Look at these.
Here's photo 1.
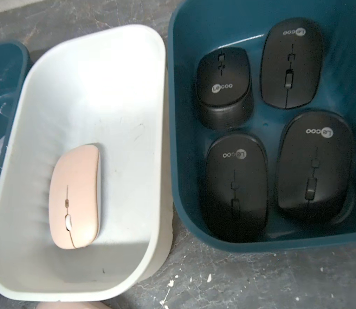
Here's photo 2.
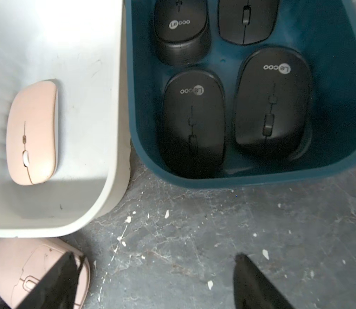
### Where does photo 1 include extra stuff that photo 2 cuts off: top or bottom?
Top

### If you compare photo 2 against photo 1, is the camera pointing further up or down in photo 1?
Up

